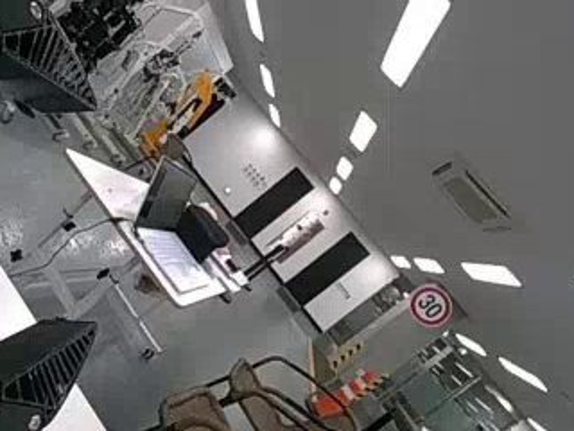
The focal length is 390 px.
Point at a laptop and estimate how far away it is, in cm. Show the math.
Position in the image: (171, 184)
Endpoints: (159, 161), (178, 289)
Span in pixels = √((178 − 159)² + (289 − 161)²) = 129 px
Actual span ≈ 39.2 cm
Distance = focal length × actual span ÷ span in pixels = 390 × 39.2 ÷ 129 = 118.5 cm
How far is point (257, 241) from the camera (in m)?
8.674
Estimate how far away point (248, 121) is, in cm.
829.7
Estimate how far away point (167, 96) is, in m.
5.336
